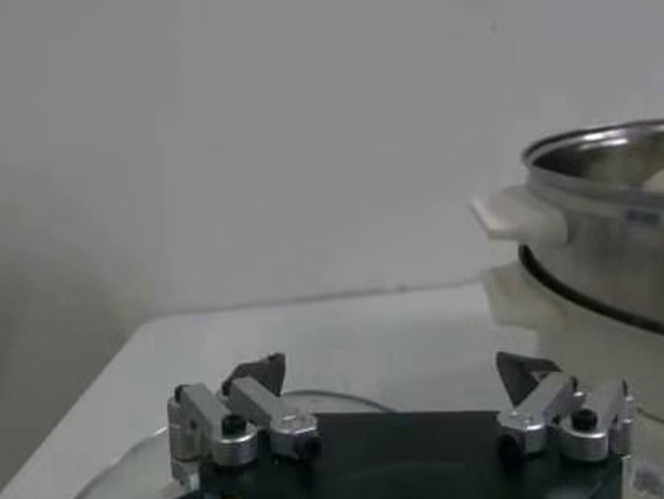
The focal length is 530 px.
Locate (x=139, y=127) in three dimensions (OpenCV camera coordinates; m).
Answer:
(-0.231, -0.146, 0.647)

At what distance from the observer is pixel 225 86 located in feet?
2.064

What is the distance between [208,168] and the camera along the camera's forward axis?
2.175 feet

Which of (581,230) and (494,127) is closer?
(581,230)

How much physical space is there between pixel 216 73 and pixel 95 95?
0.145m

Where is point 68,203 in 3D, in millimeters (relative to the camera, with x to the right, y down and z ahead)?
(-329, -57, 680)

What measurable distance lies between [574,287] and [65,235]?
24.58 inches

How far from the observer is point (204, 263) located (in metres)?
0.706

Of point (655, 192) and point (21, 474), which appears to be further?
point (21, 474)

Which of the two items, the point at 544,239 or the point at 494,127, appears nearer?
the point at 544,239

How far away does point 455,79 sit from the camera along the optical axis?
0.622 m

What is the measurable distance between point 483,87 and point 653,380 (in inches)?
17.59

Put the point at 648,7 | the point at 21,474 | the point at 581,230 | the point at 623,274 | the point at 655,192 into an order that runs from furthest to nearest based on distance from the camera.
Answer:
the point at 648,7 → the point at 21,474 → the point at 581,230 → the point at 623,274 → the point at 655,192

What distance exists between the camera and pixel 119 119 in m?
0.644

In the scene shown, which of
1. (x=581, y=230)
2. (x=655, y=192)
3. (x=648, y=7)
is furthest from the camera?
(x=648, y=7)

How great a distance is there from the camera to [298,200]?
67.6cm

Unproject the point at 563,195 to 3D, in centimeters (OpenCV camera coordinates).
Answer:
(13.2, -3.0, 29.1)

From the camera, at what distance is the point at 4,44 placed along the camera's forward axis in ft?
2.022

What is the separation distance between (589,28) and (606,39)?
0.087 ft

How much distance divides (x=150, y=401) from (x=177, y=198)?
0.841 ft

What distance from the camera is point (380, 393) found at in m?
0.499

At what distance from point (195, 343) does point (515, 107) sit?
1.577ft

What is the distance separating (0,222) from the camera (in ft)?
2.259
